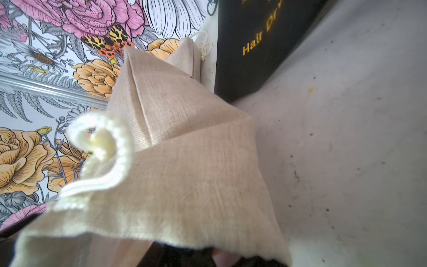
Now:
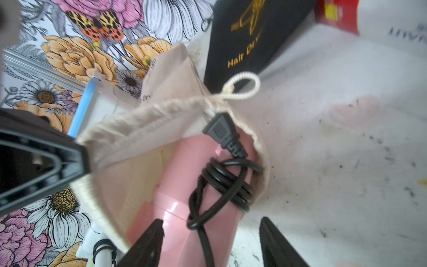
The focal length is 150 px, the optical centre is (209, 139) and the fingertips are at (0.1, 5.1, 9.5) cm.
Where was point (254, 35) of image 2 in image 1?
[274, 1]
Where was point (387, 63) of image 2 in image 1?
out of view
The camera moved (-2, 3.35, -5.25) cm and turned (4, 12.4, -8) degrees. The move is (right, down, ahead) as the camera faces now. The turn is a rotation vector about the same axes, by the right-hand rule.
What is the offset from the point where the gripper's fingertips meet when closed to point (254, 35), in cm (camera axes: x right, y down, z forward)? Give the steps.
Match in image 1: (274, 1)
Lens distortion: small
Corrected for the turn = (274, 1) rotated by (-4, -12.4, 8) degrees = (251, 35)
Parallax in x = 251 - 254 = -3 px, too small to triangulate
Depth by eye ~ 23.8 cm
Right of the camera ~ 7.1 cm
Down from the camera ~ -15.4 cm
From the fingertips = (right, down, depth) - fingertips = (7.1, -15.4, 23.8) - (0.1, 5.1, 9.5) = (7.0, -20.5, 14.3) cm
Between the fingers? no
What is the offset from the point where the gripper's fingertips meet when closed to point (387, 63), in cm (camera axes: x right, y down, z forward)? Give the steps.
Match in image 1: out of view, so can't triangulate
Depth by eye ~ 12.6 cm
Right of the camera ~ 15.0 cm
Down from the camera ~ -6.0 cm
From the fingertips = (right, down, depth) - fingertips = (15.0, -6.0, 12.6) - (0.1, 5.1, 9.5) = (14.9, -11.1, 3.1) cm
Between the fingers? no
